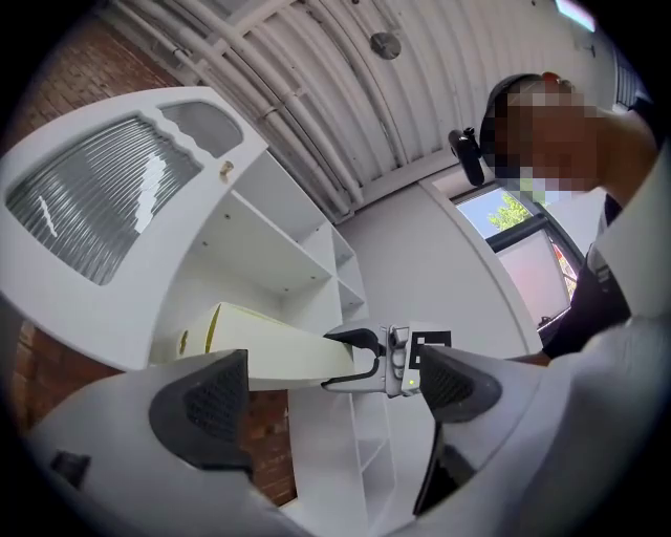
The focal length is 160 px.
What's the distance from my viewpoint to the spot at pixel x=432, y=186? 137 cm
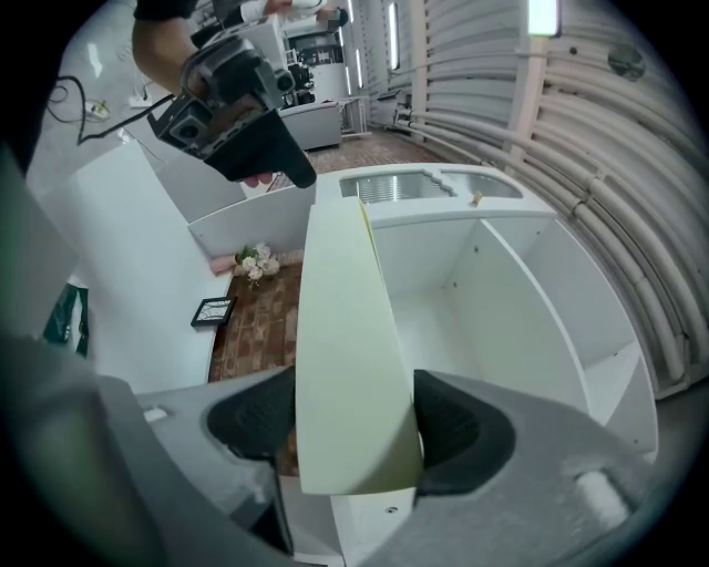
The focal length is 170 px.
What's the distance from my viewpoint to the spot at pixel x=330, y=336? 9 cm
